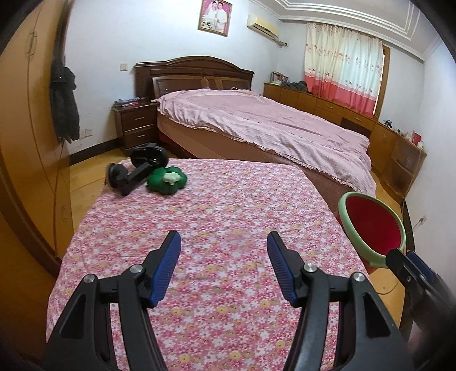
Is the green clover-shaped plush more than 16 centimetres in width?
no
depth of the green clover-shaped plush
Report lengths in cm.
36.2
